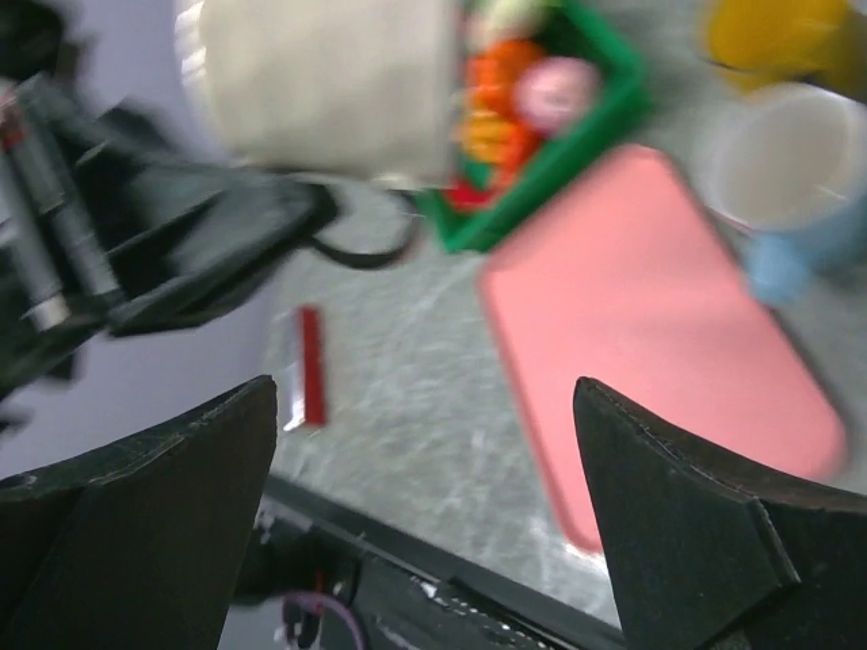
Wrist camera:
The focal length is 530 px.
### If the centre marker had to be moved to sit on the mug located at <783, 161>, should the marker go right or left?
Right.

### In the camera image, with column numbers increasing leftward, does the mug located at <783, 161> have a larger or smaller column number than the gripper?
Smaller.

